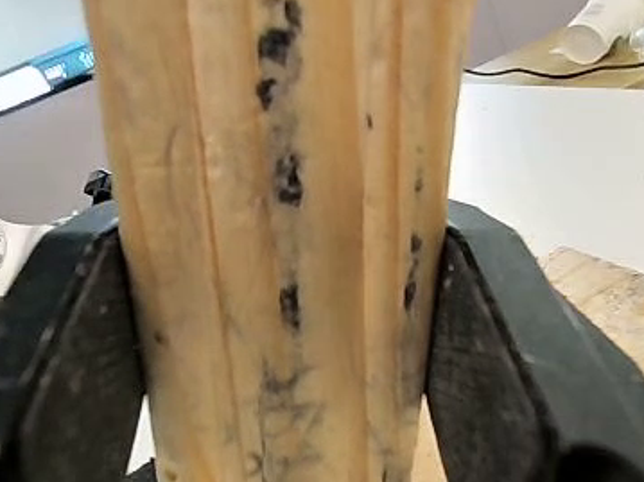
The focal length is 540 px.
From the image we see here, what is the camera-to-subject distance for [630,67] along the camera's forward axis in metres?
0.582

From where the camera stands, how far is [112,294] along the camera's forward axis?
0.068 metres

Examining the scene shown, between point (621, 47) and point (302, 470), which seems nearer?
point (302, 470)

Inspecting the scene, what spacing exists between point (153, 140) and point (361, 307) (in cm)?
3.3

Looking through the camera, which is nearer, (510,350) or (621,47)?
(510,350)

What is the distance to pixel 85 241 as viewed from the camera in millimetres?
67

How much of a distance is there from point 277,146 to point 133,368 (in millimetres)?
38

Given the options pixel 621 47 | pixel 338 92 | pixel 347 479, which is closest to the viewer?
pixel 338 92

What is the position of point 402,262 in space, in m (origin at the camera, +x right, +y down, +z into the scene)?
(0.010, 0.003, 0.069)

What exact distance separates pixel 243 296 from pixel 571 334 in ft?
0.120

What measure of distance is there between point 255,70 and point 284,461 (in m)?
0.054

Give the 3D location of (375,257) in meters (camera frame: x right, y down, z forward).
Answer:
(0.006, 0.002, 0.067)

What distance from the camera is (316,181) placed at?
0.203ft

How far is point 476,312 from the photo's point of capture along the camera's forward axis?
0.065 meters

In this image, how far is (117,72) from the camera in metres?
0.058

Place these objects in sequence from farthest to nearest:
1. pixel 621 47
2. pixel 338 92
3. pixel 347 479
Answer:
1. pixel 621 47
2. pixel 347 479
3. pixel 338 92

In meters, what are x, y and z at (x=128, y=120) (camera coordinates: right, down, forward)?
(-0.022, -0.014, 0.060)

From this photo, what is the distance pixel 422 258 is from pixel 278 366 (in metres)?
0.023

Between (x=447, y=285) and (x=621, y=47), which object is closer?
(x=447, y=285)

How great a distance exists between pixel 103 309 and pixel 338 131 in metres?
0.036

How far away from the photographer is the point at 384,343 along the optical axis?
0.241 feet

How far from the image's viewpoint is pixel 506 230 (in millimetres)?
74

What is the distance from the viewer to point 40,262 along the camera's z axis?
0.065 meters
